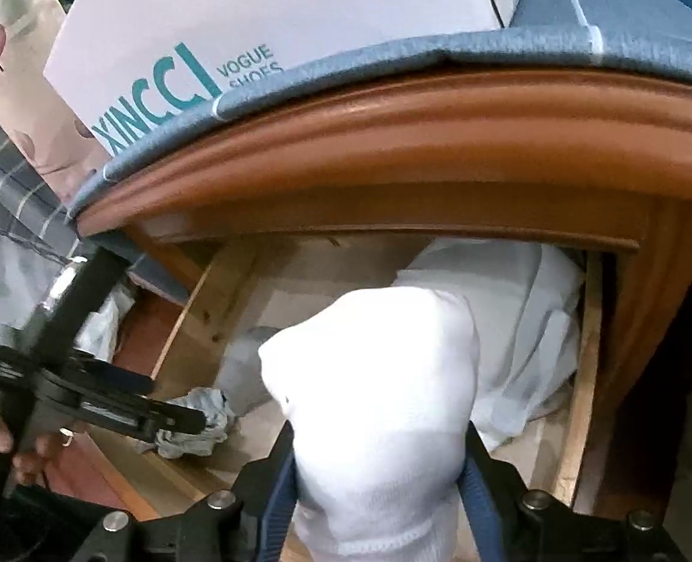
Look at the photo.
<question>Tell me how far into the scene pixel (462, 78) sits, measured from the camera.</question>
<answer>Estimated at 8.4 centimetres.</answer>
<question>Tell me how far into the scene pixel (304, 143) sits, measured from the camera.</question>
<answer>Estimated at 11.8 centimetres.</answer>
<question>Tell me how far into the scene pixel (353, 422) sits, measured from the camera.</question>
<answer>Estimated at 8.9 centimetres.</answer>
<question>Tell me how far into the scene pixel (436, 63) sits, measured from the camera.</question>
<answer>Estimated at 8.6 centimetres.</answer>
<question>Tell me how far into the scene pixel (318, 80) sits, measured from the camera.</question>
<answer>Estimated at 10.3 centimetres.</answer>
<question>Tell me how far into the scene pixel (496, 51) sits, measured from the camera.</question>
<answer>Estimated at 7.3 centimetres.</answer>
